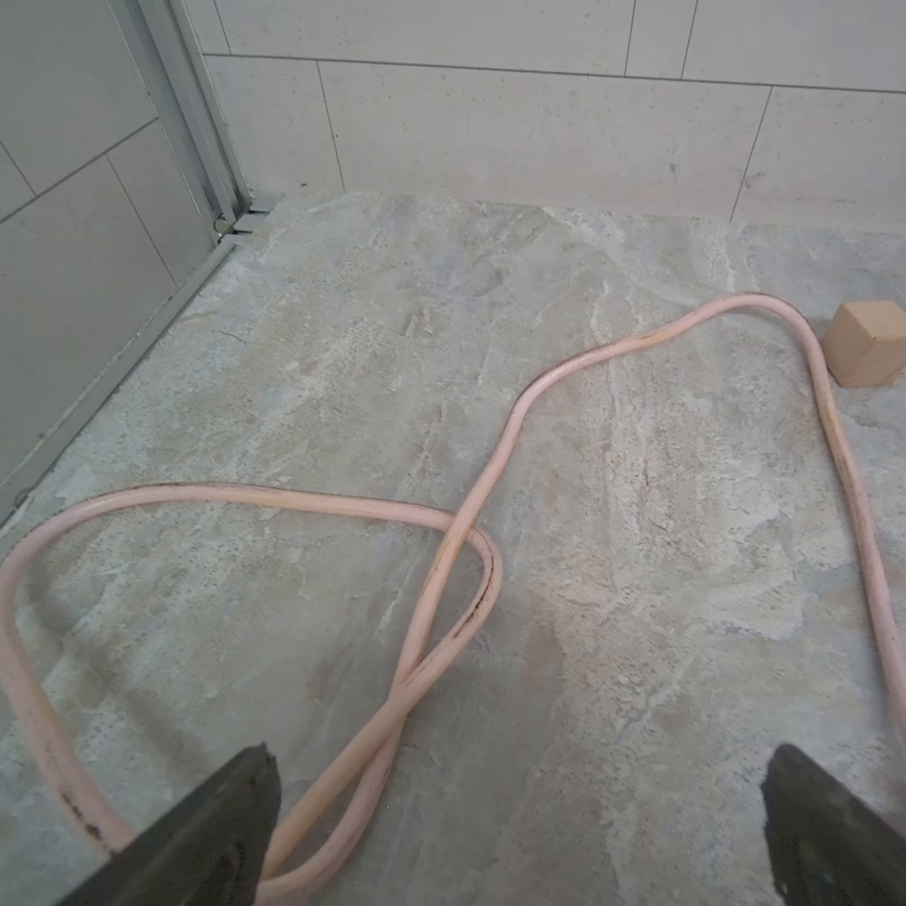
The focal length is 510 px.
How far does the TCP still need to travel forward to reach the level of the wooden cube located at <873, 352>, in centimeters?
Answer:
18.2 cm
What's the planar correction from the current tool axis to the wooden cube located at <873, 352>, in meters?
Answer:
0.171 m to the right, then 0.027 m up
